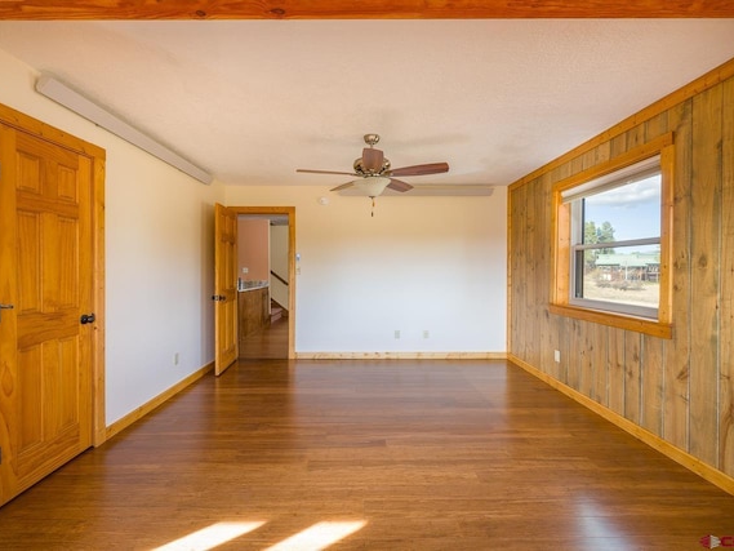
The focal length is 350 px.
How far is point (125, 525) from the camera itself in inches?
67.1

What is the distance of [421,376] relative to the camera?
4123mm

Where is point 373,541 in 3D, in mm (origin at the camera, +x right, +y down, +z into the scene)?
(29, 1244, 1629)

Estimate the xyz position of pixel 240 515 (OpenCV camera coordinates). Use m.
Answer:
(-0.65, 1.23, 1.78)

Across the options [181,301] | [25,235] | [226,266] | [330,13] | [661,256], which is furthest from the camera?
[226,266]

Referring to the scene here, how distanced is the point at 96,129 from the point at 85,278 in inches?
41.8

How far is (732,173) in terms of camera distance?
1971mm

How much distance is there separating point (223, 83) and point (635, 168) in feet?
10.00

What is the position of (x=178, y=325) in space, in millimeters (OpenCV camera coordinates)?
(-1972, 525, 3608)

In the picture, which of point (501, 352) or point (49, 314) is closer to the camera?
point (49, 314)

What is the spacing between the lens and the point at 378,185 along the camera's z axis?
9.80 feet

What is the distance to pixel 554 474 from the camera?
216 centimetres

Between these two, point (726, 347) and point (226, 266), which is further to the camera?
point (226, 266)

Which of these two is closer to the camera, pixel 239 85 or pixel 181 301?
pixel 239 85

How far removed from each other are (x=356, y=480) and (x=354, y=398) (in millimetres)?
1314

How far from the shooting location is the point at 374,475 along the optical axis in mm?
2132

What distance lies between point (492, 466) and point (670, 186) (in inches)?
86.7

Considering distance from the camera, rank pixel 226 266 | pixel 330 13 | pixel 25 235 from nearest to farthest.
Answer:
pixel 330 13, pixel 25 235, pixel 226 266

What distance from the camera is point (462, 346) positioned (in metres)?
4.93

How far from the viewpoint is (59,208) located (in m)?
2.14

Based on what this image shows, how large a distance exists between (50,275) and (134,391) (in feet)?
4.07

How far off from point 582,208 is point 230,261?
4122 millimetres

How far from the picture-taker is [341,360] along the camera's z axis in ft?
15.7
